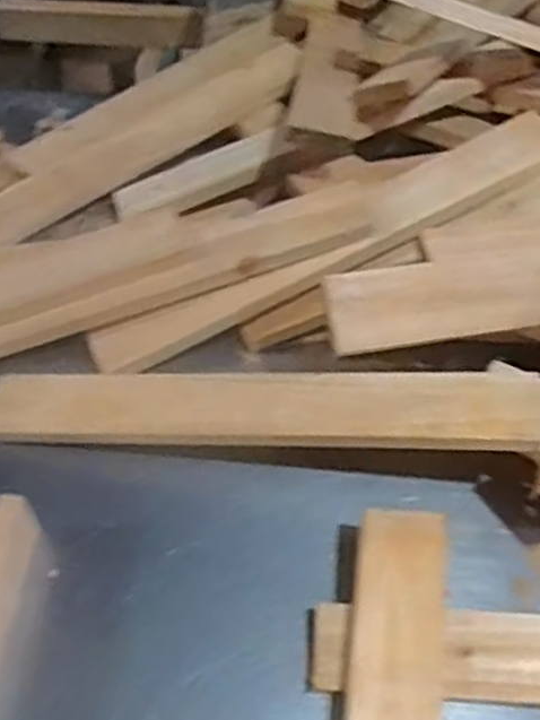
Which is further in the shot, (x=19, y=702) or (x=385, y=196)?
(x=385, y=196)

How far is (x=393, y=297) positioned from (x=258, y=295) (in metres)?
0.16

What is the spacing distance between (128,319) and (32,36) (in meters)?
1.06

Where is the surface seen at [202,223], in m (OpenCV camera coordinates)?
(-0.072, -0.145, 0.844)

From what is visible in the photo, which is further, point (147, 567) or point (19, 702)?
point (147, 567)

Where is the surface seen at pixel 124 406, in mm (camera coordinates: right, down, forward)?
(-136, 43, 724)

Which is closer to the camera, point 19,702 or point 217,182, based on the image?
point 19,702

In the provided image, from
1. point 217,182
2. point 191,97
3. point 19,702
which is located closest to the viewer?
point 19,702

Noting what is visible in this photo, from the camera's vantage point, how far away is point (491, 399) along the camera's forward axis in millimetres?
685

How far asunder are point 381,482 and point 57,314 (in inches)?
14.42

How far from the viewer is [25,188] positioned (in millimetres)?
958

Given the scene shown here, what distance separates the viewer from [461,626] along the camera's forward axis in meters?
0.62

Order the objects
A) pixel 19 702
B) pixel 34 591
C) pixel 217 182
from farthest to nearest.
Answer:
1. pixel 217 182
2. pixel 34 591
3. pixel 19 702

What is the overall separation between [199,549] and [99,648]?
0.384 ft

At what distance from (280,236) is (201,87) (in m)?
0.34

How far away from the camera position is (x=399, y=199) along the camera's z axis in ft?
2.74

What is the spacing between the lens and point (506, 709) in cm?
61.6

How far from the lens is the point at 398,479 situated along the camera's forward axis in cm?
74.4

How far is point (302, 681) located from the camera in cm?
61.6

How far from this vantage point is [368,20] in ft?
3.81

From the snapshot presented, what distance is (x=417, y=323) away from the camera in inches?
27.21

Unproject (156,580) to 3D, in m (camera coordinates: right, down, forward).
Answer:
(-0.097, 0.188, 0.653)

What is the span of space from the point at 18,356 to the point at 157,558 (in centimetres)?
27.2
